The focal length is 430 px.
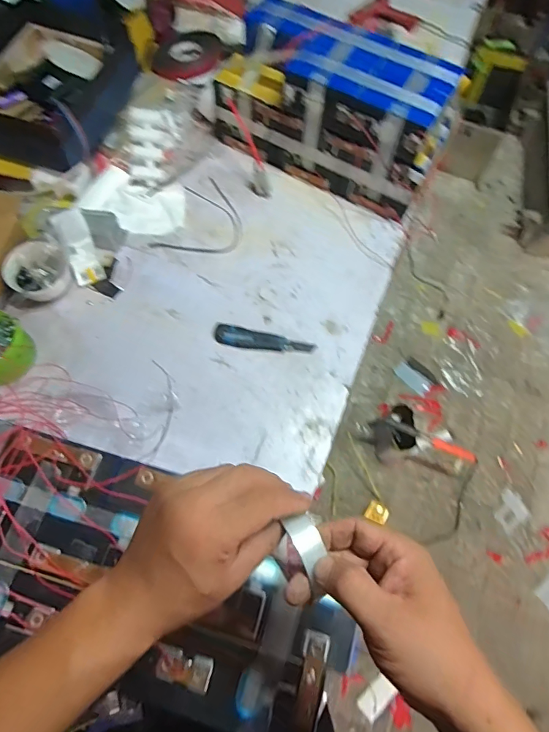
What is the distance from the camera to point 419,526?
1.393 metres

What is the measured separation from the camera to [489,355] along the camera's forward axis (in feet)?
5.341

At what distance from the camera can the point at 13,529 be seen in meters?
0.501

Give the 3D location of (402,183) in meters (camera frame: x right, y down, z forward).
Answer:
(0.262, -0.372, 0.875)

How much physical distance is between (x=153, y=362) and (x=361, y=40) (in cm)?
74.1

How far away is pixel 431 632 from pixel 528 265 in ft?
6.337

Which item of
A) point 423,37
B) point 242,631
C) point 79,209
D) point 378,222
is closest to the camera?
point 242,631

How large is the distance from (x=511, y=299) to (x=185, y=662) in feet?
5.699

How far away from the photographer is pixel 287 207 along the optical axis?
3.118ft

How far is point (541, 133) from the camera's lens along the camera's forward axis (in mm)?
1871

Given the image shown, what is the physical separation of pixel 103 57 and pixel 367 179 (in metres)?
0.623

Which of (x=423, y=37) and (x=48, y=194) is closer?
(x=48, y=194)

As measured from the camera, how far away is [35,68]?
93.6 centimetres

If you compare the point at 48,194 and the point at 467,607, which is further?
the point at 467,607

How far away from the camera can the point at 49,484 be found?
1.717 ft

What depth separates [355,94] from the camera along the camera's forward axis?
2.546ft

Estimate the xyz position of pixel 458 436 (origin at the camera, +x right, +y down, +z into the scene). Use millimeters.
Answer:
(644, 246, 1506)

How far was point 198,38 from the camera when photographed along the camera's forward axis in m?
1.119

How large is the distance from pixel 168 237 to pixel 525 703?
156.8 centimetres

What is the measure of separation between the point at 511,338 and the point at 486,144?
87.1 centimetres

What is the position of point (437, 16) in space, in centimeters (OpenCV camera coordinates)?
(48.0, -102.7, 126.1)

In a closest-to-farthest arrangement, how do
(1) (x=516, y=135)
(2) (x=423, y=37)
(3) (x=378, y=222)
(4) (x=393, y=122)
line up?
(4) (x=393, y=122)
(3) (x=378, y=222)
(2) (x=423, y=37)
(1) (x=516, y=135)

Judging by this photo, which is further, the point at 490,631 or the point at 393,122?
the point at 490,631
